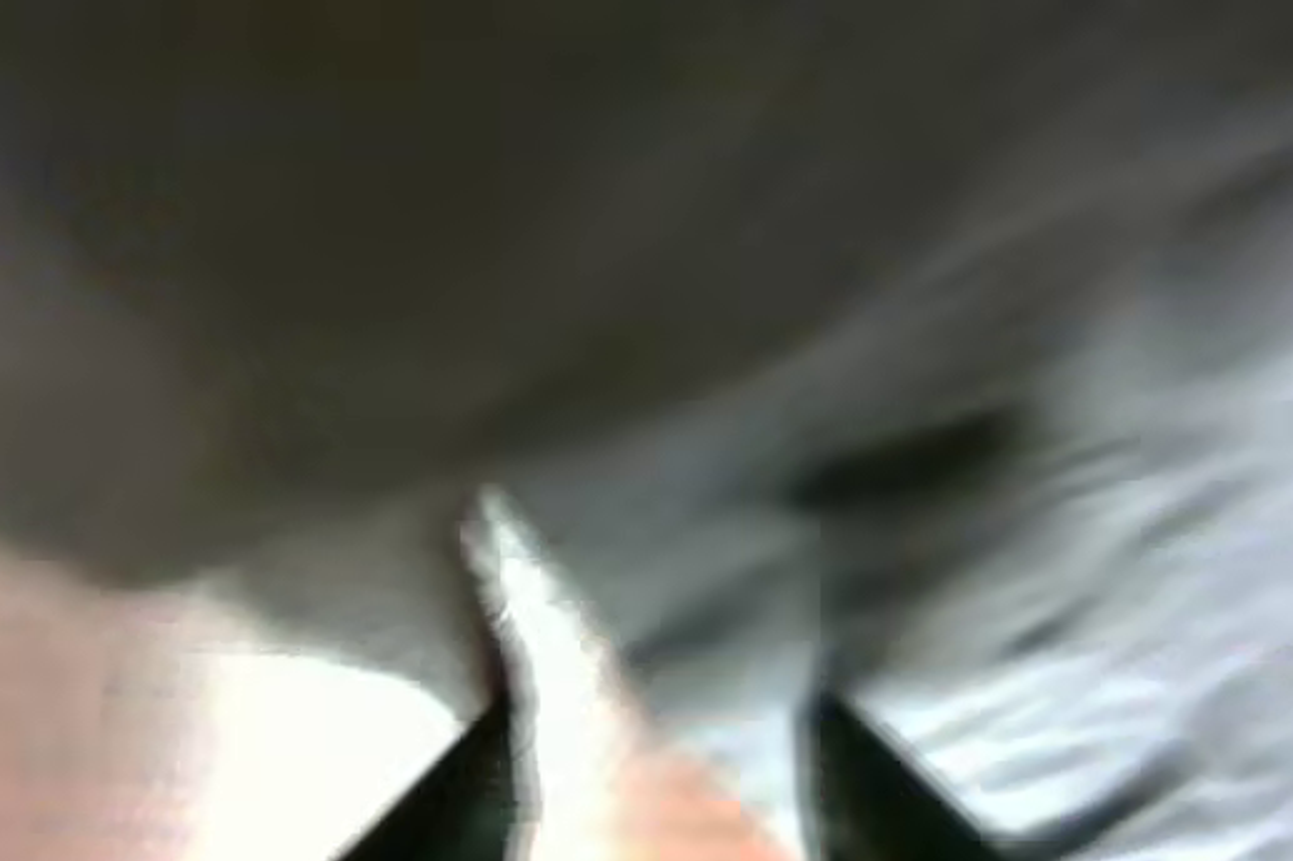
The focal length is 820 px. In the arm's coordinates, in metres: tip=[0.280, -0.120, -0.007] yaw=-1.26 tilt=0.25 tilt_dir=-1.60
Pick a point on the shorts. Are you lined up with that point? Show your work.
Shorts: at (1111, 376)
Where the gripper would land: (651, 718)
Offset right in the picture ≈ 0.050 m
Offset up in the picture ≈ 0.041 m
Picture right, in the arm's axes = (cos(yaw), sin(yaw)) = (cos(-1.26), sin(-1.26)) = (0.306, -0.952)
Picture up, in the arm's axes = (-sin(yaw), cos(yaw)) = (0.952, 0.306)
Move = offset right * picture right + offset up * picture up = 0.050 * (0.306, -0.952) + 0.041 * (0.952, 0.306) = (0.054, -0.035) m
Goal = tip + move = (0.280, -0.120) + (0.054, -0.035) = (0.334, -0.155) m
Length of the move = sqrt(0.054^2 + (-0.035)^2) = 0.064 m
Lined up (within 0.02 m)? 0.064 >= 0.02, so no
